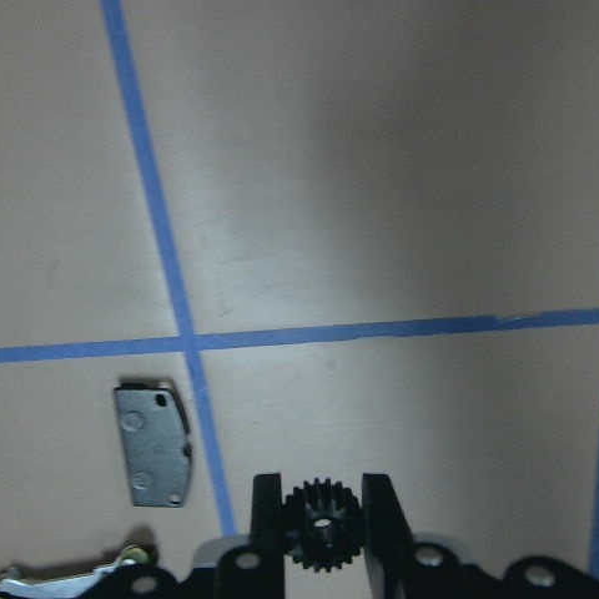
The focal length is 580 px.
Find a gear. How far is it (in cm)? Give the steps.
Position in the image: (321, 511)
Opposite edges: (320, 483), (327, 571)
Apparent span = sqrt((327 - 320)^2 + (571 - 483)^2) = 88 px
True span: about 2.1 cm
Depth = focal length * true span / apparent span = 580 * 2.1 / 88 = 13.8 cm
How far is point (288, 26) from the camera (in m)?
0.281
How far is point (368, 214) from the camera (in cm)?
31.7
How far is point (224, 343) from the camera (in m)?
0.356
